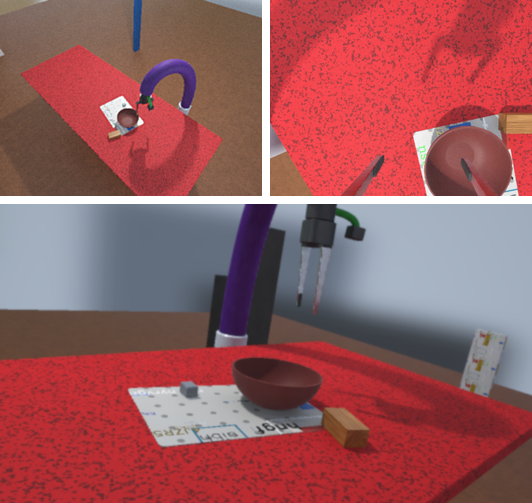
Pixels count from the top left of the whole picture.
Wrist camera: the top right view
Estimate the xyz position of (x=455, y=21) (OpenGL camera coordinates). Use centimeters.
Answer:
(12.0, 16.0, -28.4)

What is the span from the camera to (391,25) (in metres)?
0.31

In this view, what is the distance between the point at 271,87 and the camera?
1.162ft

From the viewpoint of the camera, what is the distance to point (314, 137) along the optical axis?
0.34 meters

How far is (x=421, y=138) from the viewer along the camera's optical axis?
30.3cm

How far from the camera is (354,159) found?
0.33 m

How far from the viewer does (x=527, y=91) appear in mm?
263

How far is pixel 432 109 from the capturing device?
0.30 m

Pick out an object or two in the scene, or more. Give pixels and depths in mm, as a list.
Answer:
- bowl (450,170): 290 mm
- block (522,123): 240 mm

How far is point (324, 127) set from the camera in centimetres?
33.9
